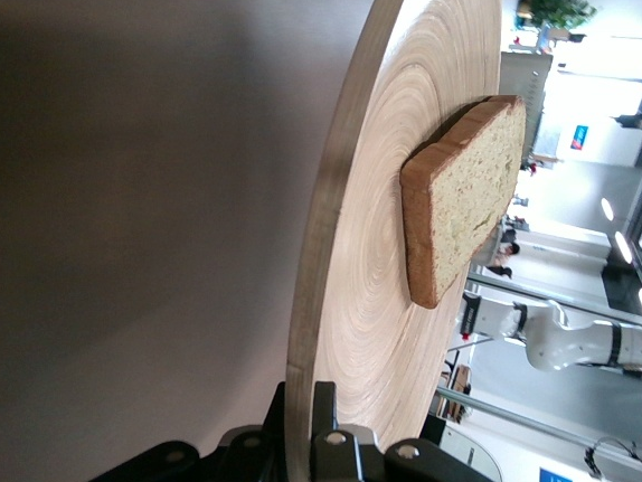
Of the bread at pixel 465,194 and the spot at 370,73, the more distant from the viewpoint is the bread at pixel 465,194.
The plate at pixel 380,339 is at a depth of 9.3 inches.
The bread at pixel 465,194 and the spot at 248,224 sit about 6.1 inches from each other.
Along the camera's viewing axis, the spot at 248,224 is 12.5 inches out.
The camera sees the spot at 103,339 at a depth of 8.6 inches.
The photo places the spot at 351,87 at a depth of 4.5 inches.
